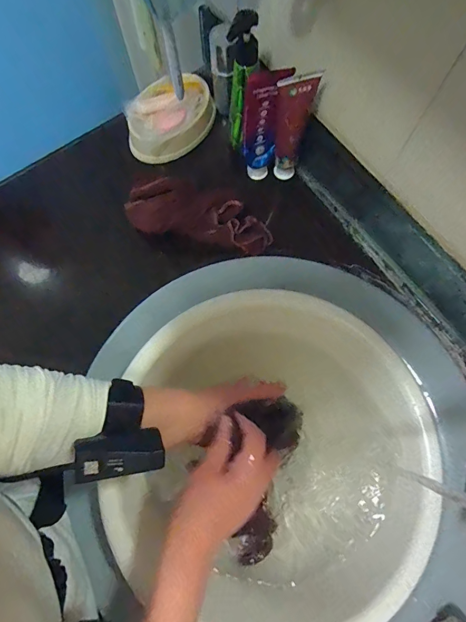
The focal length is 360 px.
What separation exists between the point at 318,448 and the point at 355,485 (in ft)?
0.19

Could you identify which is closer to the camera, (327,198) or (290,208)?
(327,198)

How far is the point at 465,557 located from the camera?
0.40 meters

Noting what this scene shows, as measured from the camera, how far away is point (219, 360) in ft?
1.52

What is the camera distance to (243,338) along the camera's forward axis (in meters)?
0.46

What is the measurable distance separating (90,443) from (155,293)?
235mm

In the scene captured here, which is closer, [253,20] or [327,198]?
[253,20]

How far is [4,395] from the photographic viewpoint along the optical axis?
0.870 ft

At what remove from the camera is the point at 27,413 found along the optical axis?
0.891ft

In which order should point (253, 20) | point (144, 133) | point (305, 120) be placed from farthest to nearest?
point (144, 133), point (305, 120), point (253, 20)

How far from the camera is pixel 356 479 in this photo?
0.45 m

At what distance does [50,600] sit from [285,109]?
1.687 ft

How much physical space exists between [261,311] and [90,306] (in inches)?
38.49

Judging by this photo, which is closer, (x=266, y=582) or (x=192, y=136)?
(x=266, y=582)

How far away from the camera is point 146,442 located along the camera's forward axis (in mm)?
299

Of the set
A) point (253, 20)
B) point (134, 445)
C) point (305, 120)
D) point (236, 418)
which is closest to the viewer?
point (134, 445)

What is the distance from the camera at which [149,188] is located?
0.48 meters

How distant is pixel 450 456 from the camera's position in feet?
1.37

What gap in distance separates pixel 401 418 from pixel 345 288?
17.3cm

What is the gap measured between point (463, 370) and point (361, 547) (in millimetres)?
248

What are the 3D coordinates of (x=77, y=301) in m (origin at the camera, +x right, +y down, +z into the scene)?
(-0.539, -0.033, 1.221)

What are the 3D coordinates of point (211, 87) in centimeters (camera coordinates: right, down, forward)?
(-3.2, -33.5, 53.4)

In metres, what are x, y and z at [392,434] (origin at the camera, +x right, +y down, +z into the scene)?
(0.195, 0.151, 0.440)
